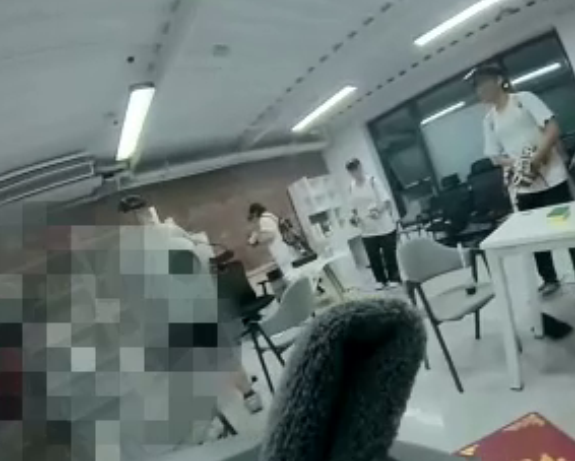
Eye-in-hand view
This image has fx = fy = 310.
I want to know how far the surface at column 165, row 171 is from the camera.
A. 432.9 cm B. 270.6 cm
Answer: A
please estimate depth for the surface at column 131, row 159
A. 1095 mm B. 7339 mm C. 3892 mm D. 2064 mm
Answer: C
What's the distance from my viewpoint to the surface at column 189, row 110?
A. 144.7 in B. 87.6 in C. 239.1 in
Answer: A
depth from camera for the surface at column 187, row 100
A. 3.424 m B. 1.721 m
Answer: A
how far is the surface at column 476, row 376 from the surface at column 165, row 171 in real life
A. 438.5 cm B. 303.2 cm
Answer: A
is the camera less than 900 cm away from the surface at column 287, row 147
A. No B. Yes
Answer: B
